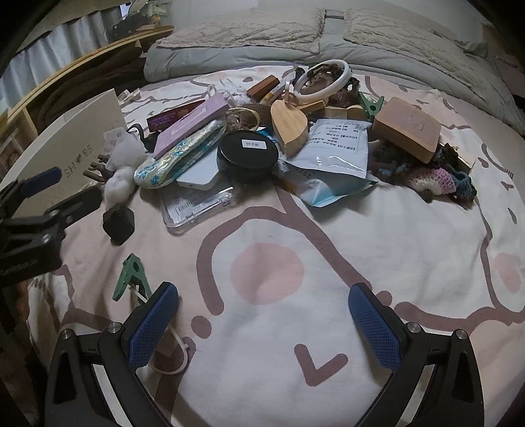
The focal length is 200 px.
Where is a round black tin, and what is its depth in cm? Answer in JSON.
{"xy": [248, 154], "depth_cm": 14.6}
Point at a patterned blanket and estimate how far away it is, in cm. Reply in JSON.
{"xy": [269, 328], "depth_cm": 10.0}
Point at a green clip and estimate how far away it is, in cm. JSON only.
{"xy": [131, 276], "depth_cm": 10.8}
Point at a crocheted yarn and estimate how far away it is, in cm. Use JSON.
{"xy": [433, 181], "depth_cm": 12.9}
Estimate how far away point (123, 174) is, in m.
0.169
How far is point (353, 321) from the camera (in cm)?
9.6
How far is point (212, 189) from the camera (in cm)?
15.8
